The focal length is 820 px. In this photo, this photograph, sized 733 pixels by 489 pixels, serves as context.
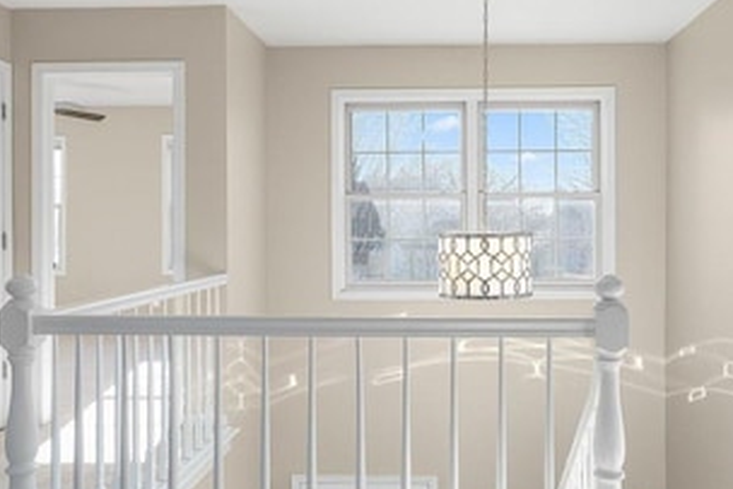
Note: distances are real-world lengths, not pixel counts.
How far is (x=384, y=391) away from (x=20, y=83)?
309cm

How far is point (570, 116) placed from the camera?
5802 millimetres

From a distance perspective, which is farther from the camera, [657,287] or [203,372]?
[657,287]

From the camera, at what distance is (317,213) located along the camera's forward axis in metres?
5.91

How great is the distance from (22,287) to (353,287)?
3.65 m

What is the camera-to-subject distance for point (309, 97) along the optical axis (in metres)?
5.90

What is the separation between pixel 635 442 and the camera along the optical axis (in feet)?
18.5

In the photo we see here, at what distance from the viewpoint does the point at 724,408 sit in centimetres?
445

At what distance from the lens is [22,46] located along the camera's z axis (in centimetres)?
502

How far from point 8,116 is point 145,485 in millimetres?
2579

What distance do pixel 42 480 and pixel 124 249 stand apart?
217 inches

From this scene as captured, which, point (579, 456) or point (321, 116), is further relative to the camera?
point (321, 116)

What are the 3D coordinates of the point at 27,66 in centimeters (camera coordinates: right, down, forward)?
(-199, -106, 502)

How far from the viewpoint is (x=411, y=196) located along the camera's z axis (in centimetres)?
592

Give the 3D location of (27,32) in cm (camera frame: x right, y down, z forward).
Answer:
(-199, -126, 501)

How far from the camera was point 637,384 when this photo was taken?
18.7 feet

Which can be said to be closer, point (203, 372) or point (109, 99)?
point (203, 372)

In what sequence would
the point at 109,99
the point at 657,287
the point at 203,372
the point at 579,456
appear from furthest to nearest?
the point at 109,99, the point at 657,287, the point at 203,372, the point at 579,456

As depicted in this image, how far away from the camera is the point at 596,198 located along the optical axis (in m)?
5.77

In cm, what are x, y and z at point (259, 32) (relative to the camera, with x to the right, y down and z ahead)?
(-70, -141, 549)

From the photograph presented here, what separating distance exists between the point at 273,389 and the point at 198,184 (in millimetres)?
1668

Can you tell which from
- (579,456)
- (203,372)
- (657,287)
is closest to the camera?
(579,456)

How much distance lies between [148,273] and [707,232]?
20.2 ft
